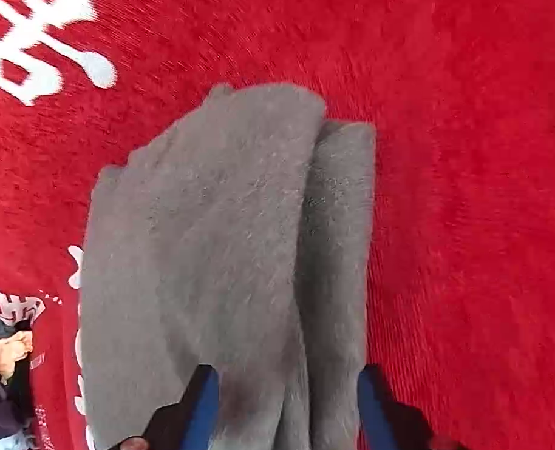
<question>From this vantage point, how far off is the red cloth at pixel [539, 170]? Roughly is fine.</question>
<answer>12 cm</answer>
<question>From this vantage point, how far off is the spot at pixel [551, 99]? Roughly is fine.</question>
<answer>12 cm</answer>
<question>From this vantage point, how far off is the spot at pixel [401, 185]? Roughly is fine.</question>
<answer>16 cm</answer>
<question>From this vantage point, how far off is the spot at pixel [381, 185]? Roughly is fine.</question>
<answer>16 cm</answer>
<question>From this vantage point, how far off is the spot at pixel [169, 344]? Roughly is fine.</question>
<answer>16 cm</answer>
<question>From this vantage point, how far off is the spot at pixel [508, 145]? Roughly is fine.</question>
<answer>13 cm</answer>
